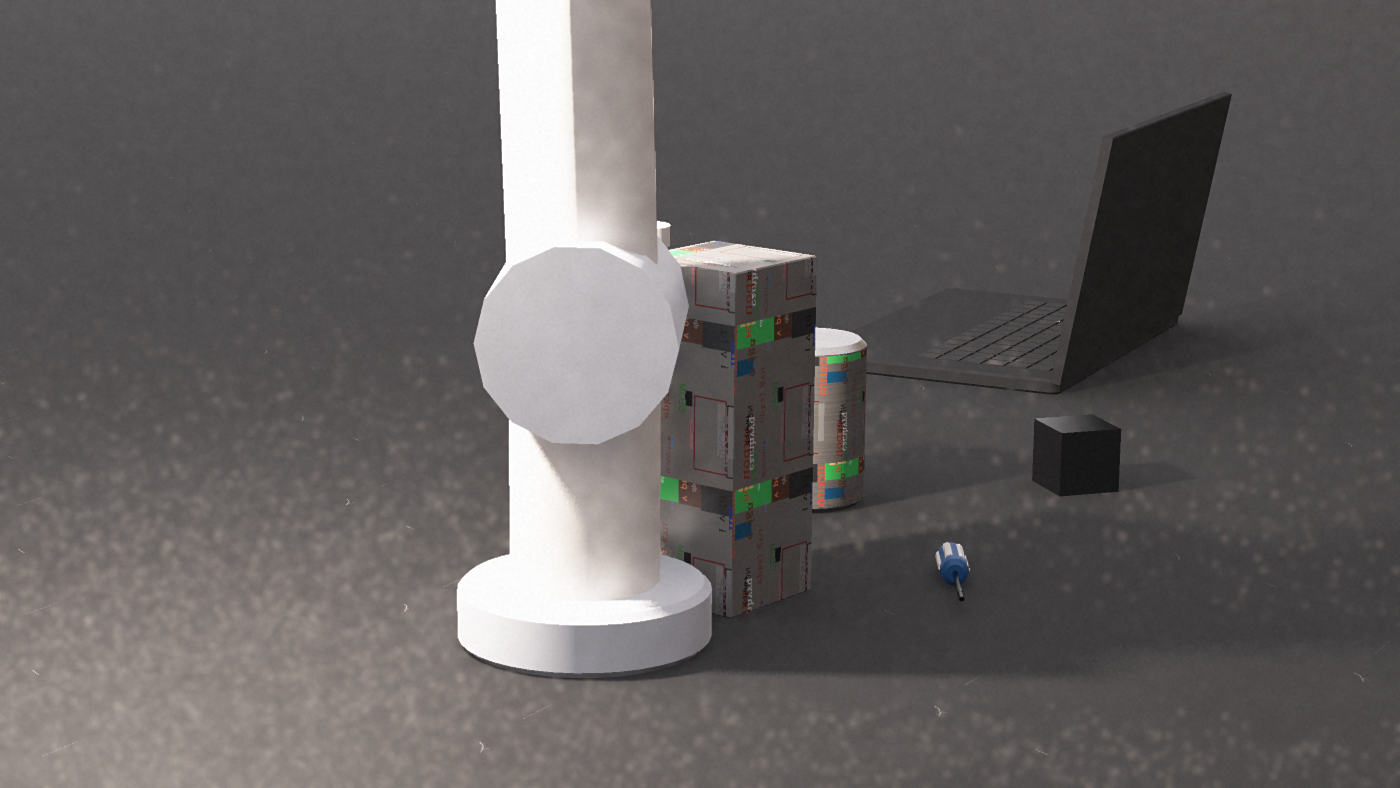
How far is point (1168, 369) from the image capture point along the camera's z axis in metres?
2.310

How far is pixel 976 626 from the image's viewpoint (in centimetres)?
163.7

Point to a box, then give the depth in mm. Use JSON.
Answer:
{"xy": [742, 425], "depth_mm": 1627}

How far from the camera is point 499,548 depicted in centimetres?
178.4

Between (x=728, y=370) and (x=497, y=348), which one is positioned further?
(x=728, y=370)

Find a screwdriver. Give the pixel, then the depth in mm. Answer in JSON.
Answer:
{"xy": [953, 566], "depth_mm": 1707}

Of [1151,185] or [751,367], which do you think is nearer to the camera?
[751,367]

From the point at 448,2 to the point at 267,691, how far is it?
3988 mm

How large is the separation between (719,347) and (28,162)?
1924 mm

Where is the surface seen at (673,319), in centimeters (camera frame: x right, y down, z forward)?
(-1.4, -3.9, 150.7)

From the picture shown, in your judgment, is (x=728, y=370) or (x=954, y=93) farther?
(x=954, y=93)

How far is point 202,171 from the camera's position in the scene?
3.297 metres

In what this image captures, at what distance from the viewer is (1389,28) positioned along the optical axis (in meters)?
5.077

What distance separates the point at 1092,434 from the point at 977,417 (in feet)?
0.756

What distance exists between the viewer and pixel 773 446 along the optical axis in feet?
5.422

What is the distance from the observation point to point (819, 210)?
306.8cm

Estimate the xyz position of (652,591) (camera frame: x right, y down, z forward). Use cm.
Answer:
(-2.6, 10.8, 157.7)

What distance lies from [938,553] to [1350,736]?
34.2 centimetres

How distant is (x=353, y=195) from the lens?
3.137 meters
